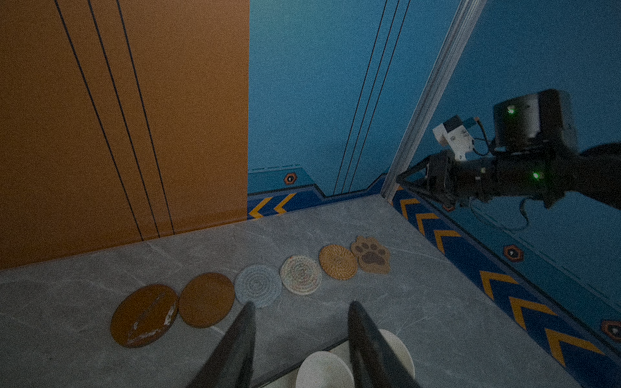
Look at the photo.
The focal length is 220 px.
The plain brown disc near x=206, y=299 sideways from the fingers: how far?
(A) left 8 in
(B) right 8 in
A
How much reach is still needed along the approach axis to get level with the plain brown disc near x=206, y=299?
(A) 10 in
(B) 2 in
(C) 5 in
A
